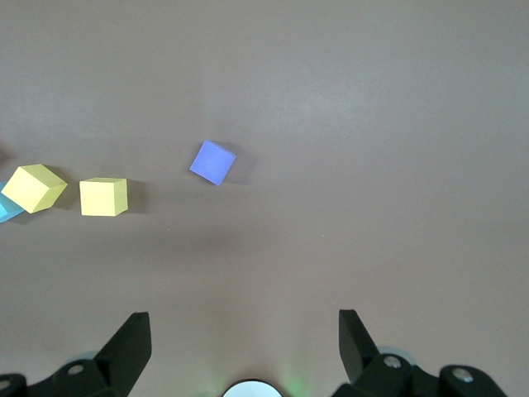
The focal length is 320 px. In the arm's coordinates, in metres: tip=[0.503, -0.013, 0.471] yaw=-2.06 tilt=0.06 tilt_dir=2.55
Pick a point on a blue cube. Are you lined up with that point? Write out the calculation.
Blue cube: at (212, 165)
Spot straight below the gripper: (260, 187)
Error right in the image ≈ -0.082 m
Error up in the image ≈ 0.050 m
Image right, in the arm's axes = (cos(yaw), sin(yaw)) = (cos(-2.06), sin(-2.06)) = (-0.470, -0.883)
Image up, in the arm's axes = (-sin(yaw), cos(yaw)) = (0.883, -0.470)
Move = error right × image right + error up × image up = -0.082 × (-0.470, -0.883) + 0.050 × (0.883, -0.470) = (0.083, 0.049) m
Goal = tip + move = (0.503, -0.013) + (0.083, 0.049) = (0.586, 0.036) m
Length of the move = √(0.083² + 0.049²) = 0.096 m
Lined up (within 0.02 m)? 0.096 ≥ 0.02, so no
